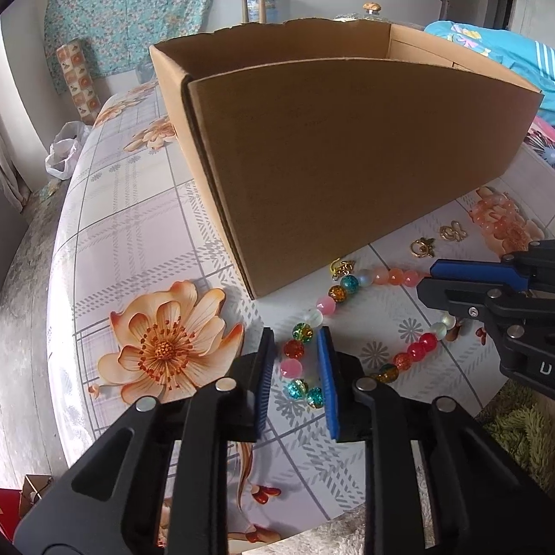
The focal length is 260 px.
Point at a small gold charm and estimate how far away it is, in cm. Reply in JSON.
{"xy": [340, 268], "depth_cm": 14.8}
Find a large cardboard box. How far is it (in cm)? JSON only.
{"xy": [321, 135], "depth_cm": 7.2}
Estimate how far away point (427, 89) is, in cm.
6.9
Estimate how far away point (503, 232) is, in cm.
16.5
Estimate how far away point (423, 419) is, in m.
0.062
